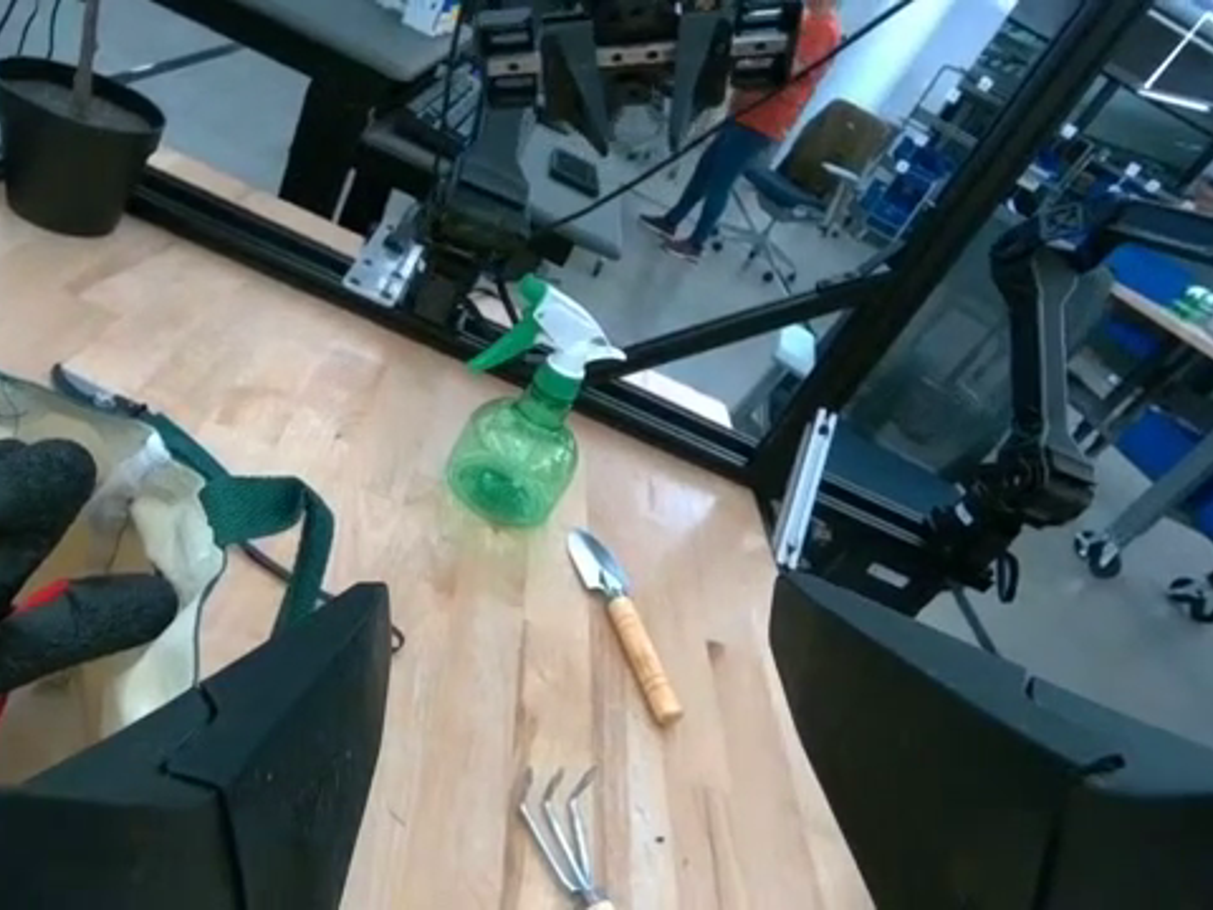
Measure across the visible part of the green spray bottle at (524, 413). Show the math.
Physical size ≈ 16.5 cm
Opposite edges: (482, 514), (572, 299)
Apparent size = √((572 - 482)² + (514 - 299)²) = 233 px
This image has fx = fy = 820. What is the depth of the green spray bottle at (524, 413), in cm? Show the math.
Distance from the camera = focal length × physical size / apparent size = 820 × 16.5 / 233 = 58.1 cm
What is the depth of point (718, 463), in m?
0.819
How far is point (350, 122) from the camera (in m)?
1.012
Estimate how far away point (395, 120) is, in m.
1.038
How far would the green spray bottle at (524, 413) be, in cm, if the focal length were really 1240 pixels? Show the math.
Distance from the camera = focal length × physical size / apparent size = 1240 × 16.5 / 233 = 87.8 cm
